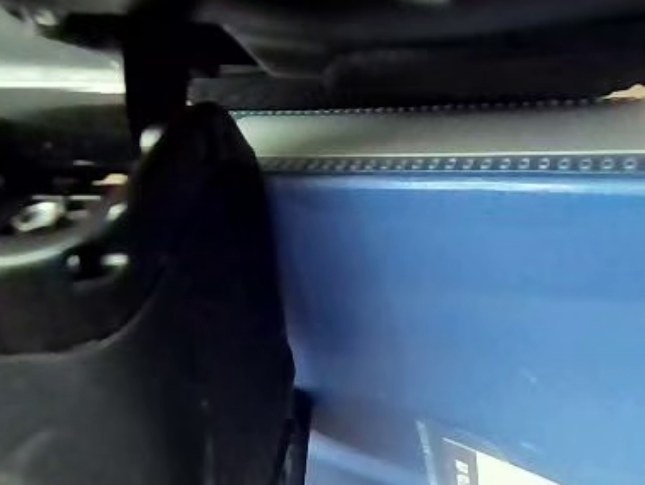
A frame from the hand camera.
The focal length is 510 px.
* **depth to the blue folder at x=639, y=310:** 61 mm.
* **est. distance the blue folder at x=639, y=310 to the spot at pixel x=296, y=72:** 51 mm.
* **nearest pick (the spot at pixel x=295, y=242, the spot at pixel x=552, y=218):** The spot at pixel x=552, y=218.
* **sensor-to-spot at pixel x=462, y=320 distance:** 75 mm.
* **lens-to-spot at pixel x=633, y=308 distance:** 61 mm.
